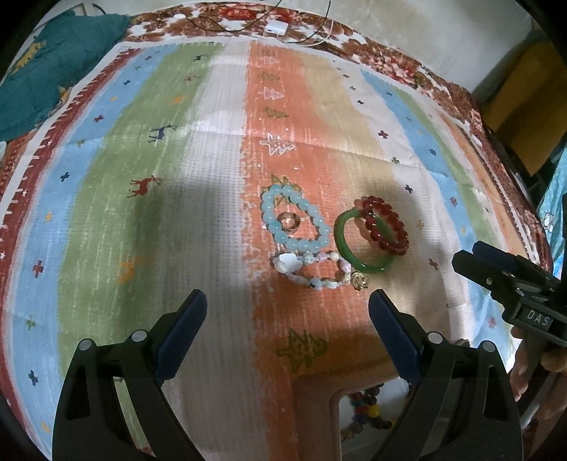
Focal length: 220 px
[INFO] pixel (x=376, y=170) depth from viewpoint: 27.5 centimeters
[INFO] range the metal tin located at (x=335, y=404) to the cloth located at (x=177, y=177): 22.1 centimeters
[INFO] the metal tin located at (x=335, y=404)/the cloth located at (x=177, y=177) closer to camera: The metal tin
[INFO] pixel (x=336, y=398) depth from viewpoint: 8.8 centimeters
